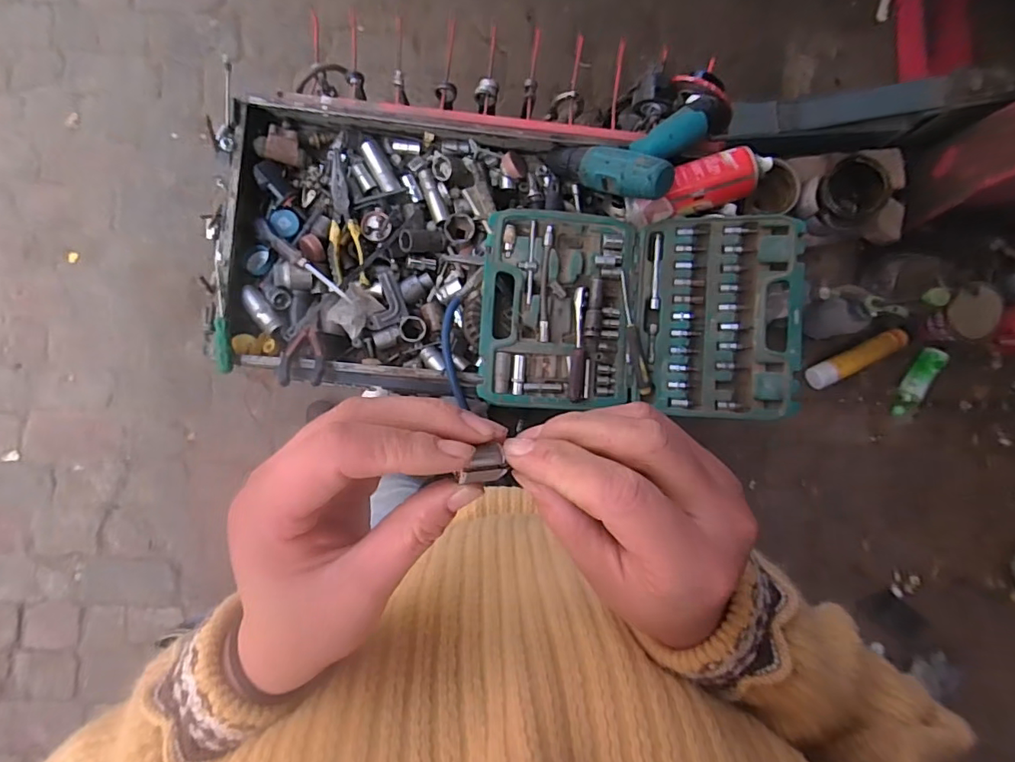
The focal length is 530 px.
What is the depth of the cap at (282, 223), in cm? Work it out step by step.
Edges: (267, 222), (301, 222)
Physical size across the view ≈ 4.5 cm
Size in pixels = 301 − 267 = 34 px
Distance from the camera = focal length × physical size / size in pixels = 530 × 4.5 / 34 = 70.1 cm
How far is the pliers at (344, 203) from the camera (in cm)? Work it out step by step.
Edges: (332, 145), (360, 284)
Physical size across the view ≈ 19.0 cm
Size in pixels = √((360 − 332)² + (284 − 145)²) = 142 px
Distance from the camera = focal length × physical size / size in pixels = 530 × 19.0 / 142 = 70.9 cm
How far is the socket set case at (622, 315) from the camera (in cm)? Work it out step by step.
Edges: (480, 304), (803, 315)
Physical size across the view ≈ 39.3 cm
Size in pixels = √((803 − 480)² + (315 − 304)²) = 323 px
Distance from the camera = focal length × physical size / size in pixels = 530 × 39.3 / 323 = 64.5 cm
